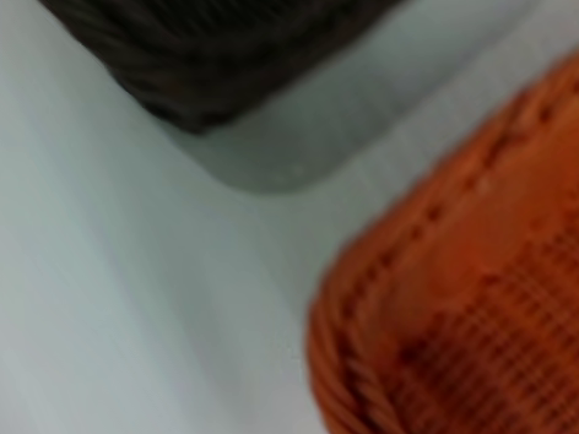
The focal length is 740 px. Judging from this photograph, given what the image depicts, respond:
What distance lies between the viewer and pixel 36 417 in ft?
0.817

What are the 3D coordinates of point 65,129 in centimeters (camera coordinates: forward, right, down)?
(27.0, -8.2, -3.2)

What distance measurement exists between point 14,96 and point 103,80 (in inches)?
1.27

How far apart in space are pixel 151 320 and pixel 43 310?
0.037 metres

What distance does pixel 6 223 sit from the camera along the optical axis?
25.8 cm

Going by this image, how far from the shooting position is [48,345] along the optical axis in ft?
0.833

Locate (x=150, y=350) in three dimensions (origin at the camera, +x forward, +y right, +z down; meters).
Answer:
(0.260, -0.049, 0.047)

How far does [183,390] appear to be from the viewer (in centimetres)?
25.9

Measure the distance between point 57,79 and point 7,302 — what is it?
0.273 ft

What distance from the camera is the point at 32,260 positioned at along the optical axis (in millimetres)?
258

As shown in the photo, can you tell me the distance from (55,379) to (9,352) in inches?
0.71

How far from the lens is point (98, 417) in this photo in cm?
25.3

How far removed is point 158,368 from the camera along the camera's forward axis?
259 mm

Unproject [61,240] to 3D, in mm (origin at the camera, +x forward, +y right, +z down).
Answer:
(261, -80, 8)

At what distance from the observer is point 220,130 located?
0.285 m

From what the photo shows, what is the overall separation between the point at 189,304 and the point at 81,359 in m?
0.041

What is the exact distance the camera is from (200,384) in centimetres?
26.0

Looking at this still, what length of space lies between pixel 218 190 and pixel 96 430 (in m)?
0.095
